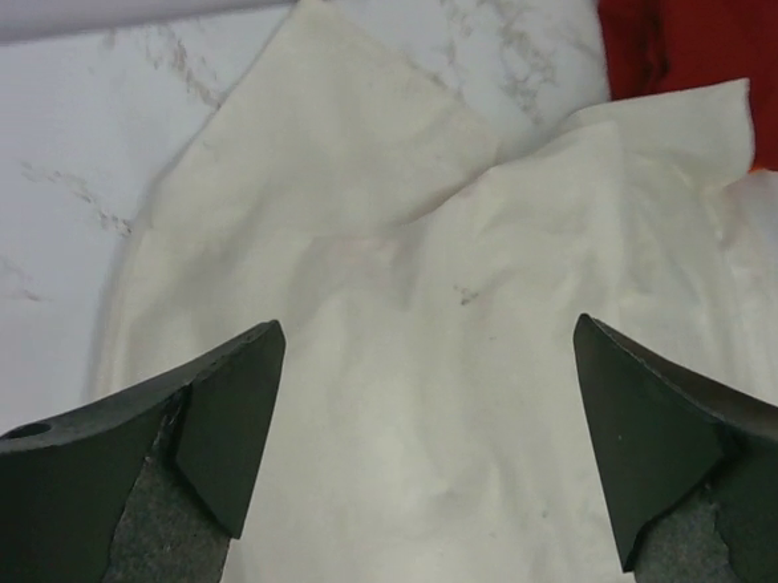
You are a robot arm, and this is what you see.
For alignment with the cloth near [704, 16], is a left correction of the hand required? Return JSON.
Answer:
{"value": false}
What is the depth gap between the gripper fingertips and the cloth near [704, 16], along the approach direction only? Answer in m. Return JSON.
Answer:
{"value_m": 0.369}
